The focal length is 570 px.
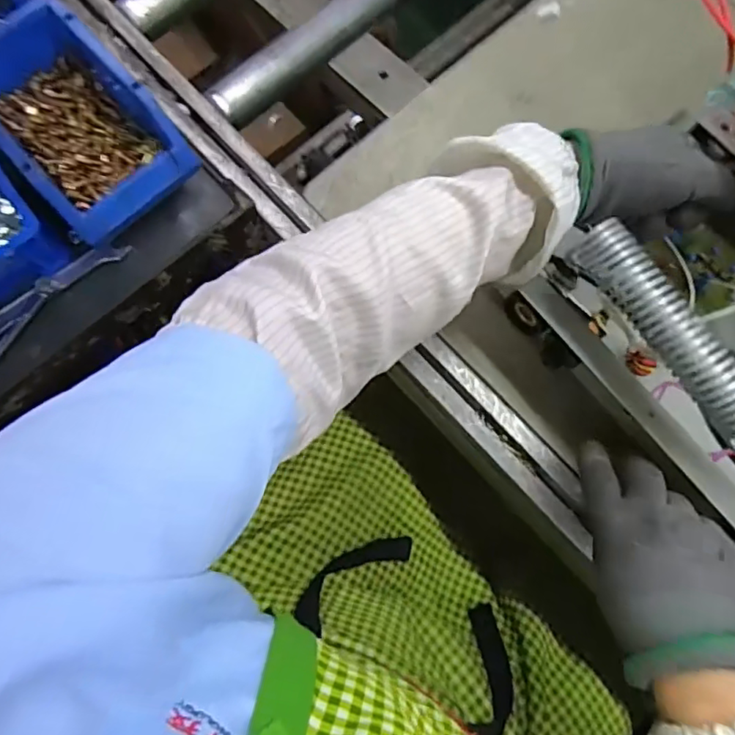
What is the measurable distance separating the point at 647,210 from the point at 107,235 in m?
0.40

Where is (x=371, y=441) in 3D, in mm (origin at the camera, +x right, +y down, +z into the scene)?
(4, 75, 597)

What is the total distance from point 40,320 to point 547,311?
39.7 cm

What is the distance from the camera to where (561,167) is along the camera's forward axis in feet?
1.05

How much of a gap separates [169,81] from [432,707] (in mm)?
539

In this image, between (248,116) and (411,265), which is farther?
(248,116)

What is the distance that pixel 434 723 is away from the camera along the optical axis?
298mm

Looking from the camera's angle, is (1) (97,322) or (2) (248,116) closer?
(1) (97,322)

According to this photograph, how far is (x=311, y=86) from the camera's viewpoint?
37.08 inches

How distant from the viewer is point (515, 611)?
579mm

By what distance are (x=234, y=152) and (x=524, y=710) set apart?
55.8 centimetres

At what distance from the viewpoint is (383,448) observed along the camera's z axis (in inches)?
23.38

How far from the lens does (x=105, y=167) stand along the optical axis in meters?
0.47

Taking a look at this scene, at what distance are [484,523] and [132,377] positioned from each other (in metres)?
0.47

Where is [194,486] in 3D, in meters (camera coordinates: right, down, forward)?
(-0.064, 0.044, 0.212)

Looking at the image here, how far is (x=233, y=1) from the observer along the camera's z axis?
992 mm

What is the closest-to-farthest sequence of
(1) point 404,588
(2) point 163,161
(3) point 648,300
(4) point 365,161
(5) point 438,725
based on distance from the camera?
(5) point 438,725, (3) point 648,300, (2) point 163,161, (4) point 365,161, (1) point 404,588

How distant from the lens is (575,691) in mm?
547

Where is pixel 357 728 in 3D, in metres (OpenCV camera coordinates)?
(-0.005, 0.144, 0.238)

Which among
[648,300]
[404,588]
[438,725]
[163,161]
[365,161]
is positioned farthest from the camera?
[404,588]

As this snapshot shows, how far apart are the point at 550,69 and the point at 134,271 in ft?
1.36

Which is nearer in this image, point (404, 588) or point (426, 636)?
point (426, 636)

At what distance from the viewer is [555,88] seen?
1.720 feet
